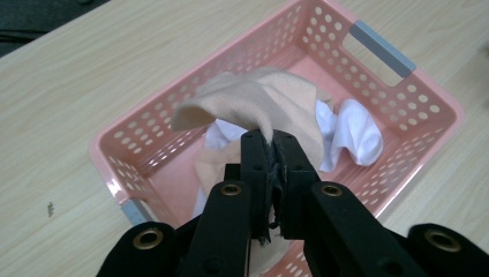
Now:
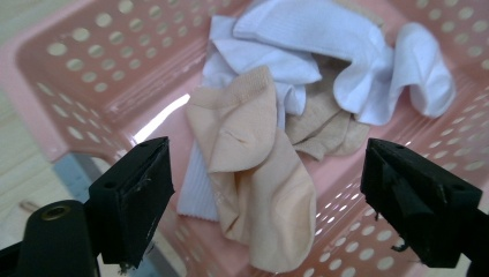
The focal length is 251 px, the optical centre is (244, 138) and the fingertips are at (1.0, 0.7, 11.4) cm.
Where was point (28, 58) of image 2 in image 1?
[104, 143]
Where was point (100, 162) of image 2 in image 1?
[144, 203]
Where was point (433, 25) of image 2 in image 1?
[365, 100]
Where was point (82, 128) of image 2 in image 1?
[132, 182]
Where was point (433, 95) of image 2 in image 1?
[366, 149]
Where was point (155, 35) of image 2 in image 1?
[173, 116]
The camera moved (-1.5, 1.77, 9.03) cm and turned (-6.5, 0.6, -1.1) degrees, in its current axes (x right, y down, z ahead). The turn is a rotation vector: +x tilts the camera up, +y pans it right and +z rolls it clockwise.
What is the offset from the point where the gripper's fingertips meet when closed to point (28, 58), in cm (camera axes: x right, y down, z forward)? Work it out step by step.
Same point in image 1: (104, 143)
Lens distortion: small
With the camera's turn undone = (104, 143) rotated by (6.5, -0.6, 1.1) degrees = (100, 112)
Shift in x = 100 - 28 = 72 px
Pixels from centre = 100 - 244 = -144 px
Depth = (focal length * move right - pixels from centre * move ahead) / shift = (251 * (-1.5) - (-144) * 9.03) / 72 = (-376.5 - (-1300.32)) / 72 = 923.82 / 72 = 12.8 cm
Right of the camera = (x - centre x) * depth / focal length = (28 - 244) * 12.8 / 251 = -11.0 cm
Down from the camera = (y - centre y) * depth / focal length = (58 - 138) * 12.8 / 251 = -4.1 cm
Offset = (right, down, depth) - fingertips = (-11.0, -4.1, 12.8) - (1.0, 0.7, 11.4) = (-12.0, -4.8, 1.4) cm
Between the fingers? no
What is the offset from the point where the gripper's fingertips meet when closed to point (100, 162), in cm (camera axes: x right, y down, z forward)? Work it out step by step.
Same point in image 1: (144, 203)
Lens distortion: small
With the camera's turn undone = (144, 203) rotated by (6.5, -0.6, 1.1) degrees = (142, 172)
Shift in x = 142 - 100 = 42 px
Pixels from centre = 142 - 244 = -102 px
Depth = (focal length * move right - pixels from centre * move ahead) / shift = (251 * (-1.5) - (-102) * 9.03) / 42 = (-376.5 - (-921.06)) / 42 = 544.56 / 42 = 13.0 cm
Right of the camera = (x - centre x) * depth / focal length = (100 - 244) * 13.0 / 251 = -7.5 cm
Down from the camera = (y - centre y) * depth / focal length = (162 - 138) * 13.0 / 251 = 1.2 cm
Offset = (right, down, depth) - fingertips = (-7.5, 1.2, 13.0) - (1.0, 0.7, 11.4) = (-8.5, 0.5, 1.6) cm
Between the fingers? no
